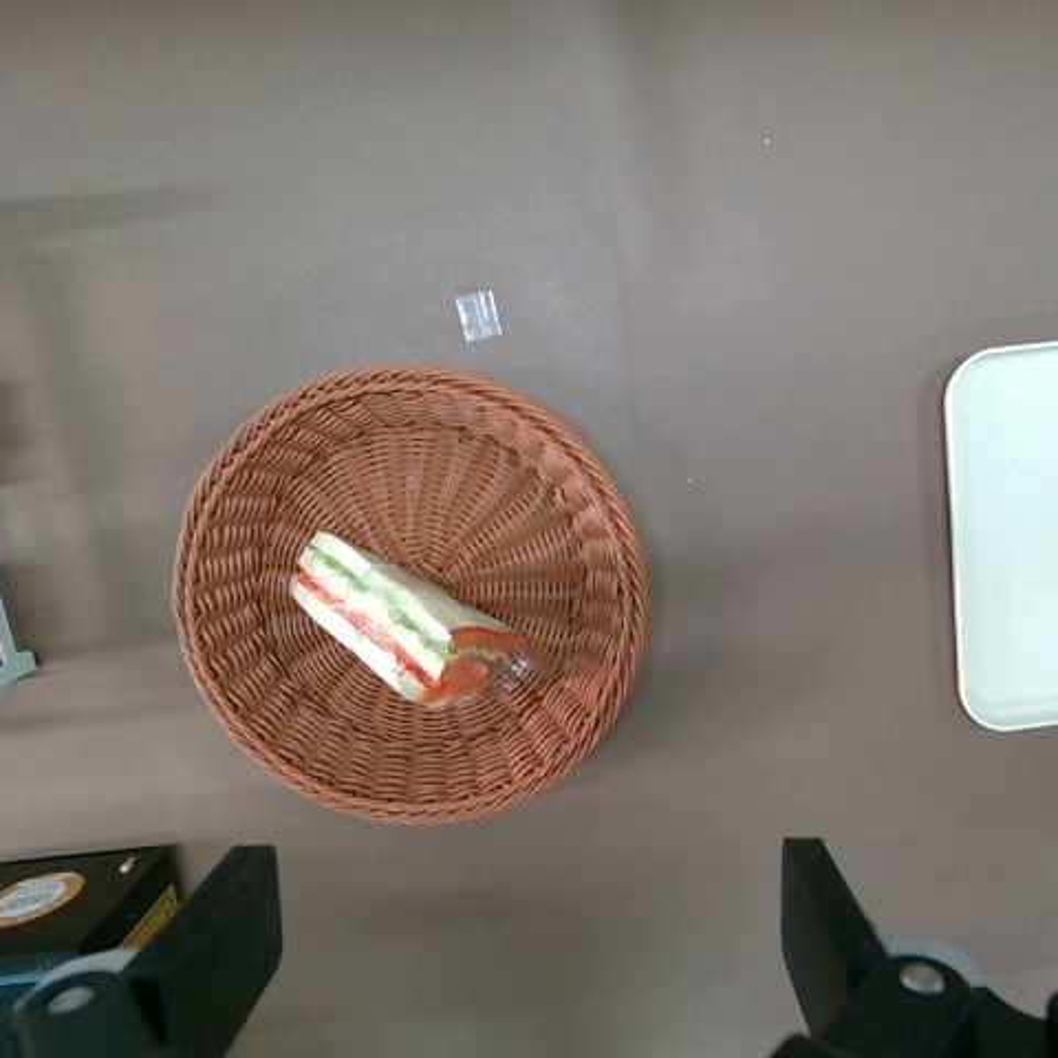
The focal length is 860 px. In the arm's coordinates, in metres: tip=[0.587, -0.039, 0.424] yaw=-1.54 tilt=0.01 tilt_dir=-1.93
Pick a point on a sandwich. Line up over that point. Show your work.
Sandwich: pixel (408, 622)
Spot straight below the gripper: (561, 517)
Gap right in the image ~ -0.085 m
Gap up in the image ~ -0.047 m
Image right, in the arm's axes = (cos(yaw), sin(yaw)) = (cos(-1.54), sin(-1.54)) = (0.031, -1.000)
Image up, in the arm's axes = (-sin(yaw), cos(yaw)) = (1.000, 0.031)
Move = gap right * image right + gap up * image up = -0.085 * (0.031, -1.000) + (-0.047) * (1.000, 0.031) = (-0.050, 0.084) m
Target = tip + move = (0.587, -0.039) + (-0.050, 0.084) = (0.537, 0.045) m
Length of the move = sqrt((-0.050)**2 + 0.084**2) = 0.098 m
Lined up already (within 0.02 m)? 0.098 >= 0.02, so no
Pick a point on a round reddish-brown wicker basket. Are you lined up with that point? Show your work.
Round reddish-brown wicker basket: pixel (241, 477)
Spot straight below the gripper: (561, 517)
Gap right in the image ~ -0.197 m
Gap up in the image ~ 0.032 m
Image right, in the arm's axes = (cos(yaw), sin(yaw)) = (cos(-1.54), sin(-1.54)) = (0.031, -1.000)
Image up, in the arm's axes = (-sin(yaw), cos(yaw)) = (1.000, 0.031)
Move = gap right * image right + gap up * image up = -0.197 * (0.031, -1.000) + 0.032 * (1.000, 0.031) = (0.026, 0.198) m
Target = tip + move = (0.587, -0.039) + (0.026, 0.198) = (0.613, 0.159) m
Length of the move = sqrt(0.026**2 + 0.198**2) = 0.200 m
Lined up (within 0.02 m)? 0.200 >= 0.02, so no
